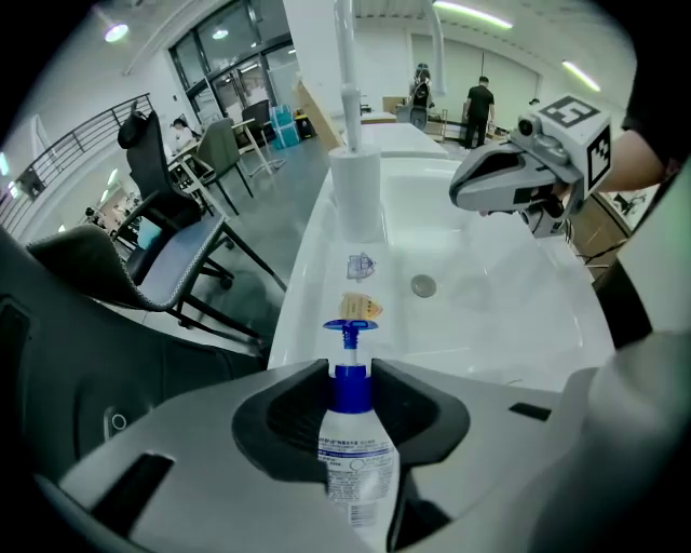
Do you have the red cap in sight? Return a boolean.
false
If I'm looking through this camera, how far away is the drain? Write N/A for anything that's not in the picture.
13.5 inches
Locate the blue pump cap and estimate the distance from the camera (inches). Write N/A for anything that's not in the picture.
(350, 391), 4.0 inches
